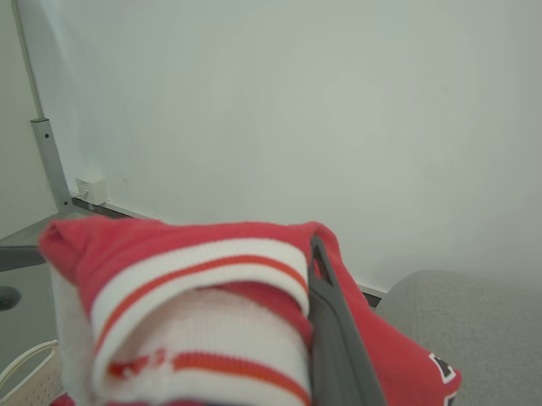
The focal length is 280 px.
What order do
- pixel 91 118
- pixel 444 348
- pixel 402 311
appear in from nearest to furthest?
pixel 444 348 → pixel 402 311 → pixel 91 118

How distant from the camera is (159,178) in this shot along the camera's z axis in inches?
36.04

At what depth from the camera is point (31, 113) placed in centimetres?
82.3

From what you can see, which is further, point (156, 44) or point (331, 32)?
point (156, 44)

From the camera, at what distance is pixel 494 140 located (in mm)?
493

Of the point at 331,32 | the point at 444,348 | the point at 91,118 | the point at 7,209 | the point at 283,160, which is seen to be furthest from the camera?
the point at 91,118

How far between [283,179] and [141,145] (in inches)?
18.40

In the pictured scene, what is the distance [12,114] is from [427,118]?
1022mm

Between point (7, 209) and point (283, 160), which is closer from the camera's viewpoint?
point (283, 160)

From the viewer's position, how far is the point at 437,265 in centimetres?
63.1

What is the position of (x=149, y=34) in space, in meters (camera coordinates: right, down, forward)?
(-0.300, -0.417, 0.738)

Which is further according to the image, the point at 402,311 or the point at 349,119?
the point at 349,119

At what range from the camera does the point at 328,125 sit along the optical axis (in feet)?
2.061

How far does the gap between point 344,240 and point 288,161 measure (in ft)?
0.832

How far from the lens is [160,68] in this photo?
2.498ft

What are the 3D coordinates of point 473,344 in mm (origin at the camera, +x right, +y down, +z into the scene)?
(233, 162, 277)

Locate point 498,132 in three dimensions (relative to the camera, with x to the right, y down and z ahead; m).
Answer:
(0.433, -0.138, 0.485)

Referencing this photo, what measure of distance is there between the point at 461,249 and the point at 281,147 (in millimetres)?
497

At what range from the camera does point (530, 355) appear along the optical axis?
0.825 feet

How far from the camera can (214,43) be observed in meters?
0.674

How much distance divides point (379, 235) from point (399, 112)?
0.292 meters

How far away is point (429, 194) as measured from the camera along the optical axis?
0.583m

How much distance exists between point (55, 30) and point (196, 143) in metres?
0.535
